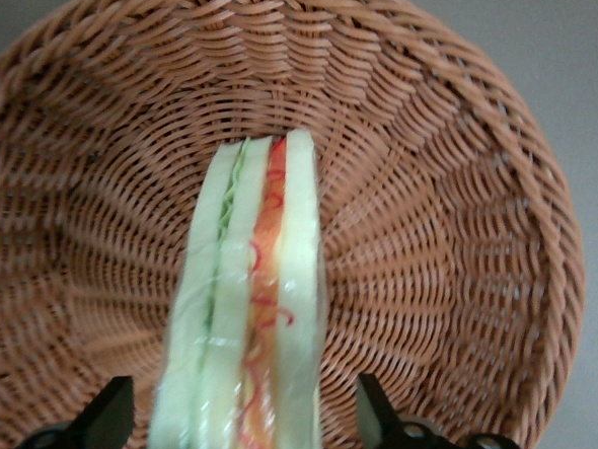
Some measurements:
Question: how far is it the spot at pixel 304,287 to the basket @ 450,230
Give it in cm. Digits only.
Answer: 10.3

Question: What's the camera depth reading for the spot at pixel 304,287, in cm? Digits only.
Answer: 13.8

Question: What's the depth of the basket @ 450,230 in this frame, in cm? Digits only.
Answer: 20.4

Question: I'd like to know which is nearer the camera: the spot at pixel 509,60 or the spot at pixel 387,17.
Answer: spot at pixel 387,17

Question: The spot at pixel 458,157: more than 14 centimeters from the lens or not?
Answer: yep

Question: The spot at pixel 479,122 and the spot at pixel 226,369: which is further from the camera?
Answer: spot at pixel 479,122

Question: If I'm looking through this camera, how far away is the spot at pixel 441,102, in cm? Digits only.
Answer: 16.1

